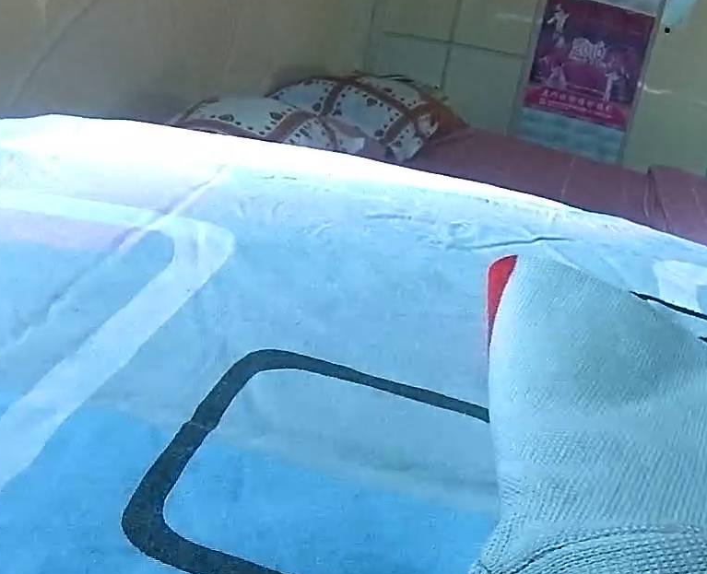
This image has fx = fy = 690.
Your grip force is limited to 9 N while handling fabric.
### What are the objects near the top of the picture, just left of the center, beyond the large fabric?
Patterned pillows

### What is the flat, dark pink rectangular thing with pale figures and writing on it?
A poster

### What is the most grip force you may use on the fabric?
I may use up to 9 N of grip force.

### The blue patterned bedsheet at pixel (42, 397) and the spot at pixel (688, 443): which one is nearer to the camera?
the spot at pixel (688, 443)

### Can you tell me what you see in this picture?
I see a blue and white fabric with rounded outlines spread across the foreground, a pale knitted item at the right, and patterned pillows and a wall poster in the background.

